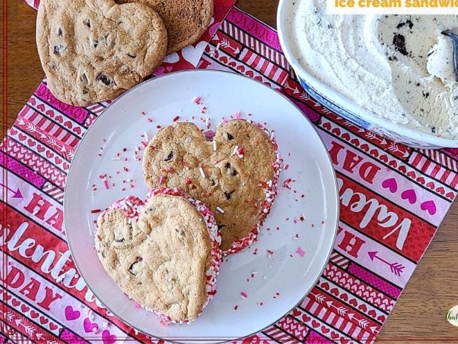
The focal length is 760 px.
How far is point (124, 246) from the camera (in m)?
0.499
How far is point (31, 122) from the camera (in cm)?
53.7
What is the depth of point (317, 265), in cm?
52.2
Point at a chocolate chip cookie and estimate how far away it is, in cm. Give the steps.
Pixel: (220, 173)
Edges: (155, 135), (270, 205)
Apparent size = √((270 − 155)² + (205 − 135)²) = 135 px
True size ≈ 9.0 cm
Depth = focal length × true size ÷ apparent size = 760 × 9.0 ÷ 135 = 50.7 cm
